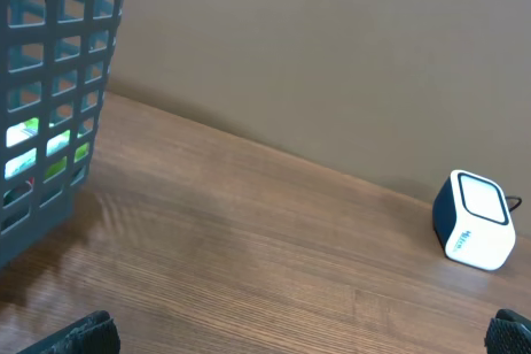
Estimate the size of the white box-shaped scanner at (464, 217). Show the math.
Physical size ≈ 11.6 cm
Endpoints: (433, 207), (515, 234)
Size in the image = √((515 - 433)² + (234 - 207)²) = 86 px
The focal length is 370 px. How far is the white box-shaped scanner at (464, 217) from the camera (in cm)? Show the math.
Depth = focal length · physical size / size in the image = 370 · 11.6 / 86 = 49.9 cm
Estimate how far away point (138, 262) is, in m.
0.322
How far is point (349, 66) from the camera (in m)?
0.554
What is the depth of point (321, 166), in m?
0.631
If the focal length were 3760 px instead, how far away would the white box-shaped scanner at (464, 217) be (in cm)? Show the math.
Depth = focal length · physical size / size in the image = 3760 · 11.6 / 86 = 507.2 cm
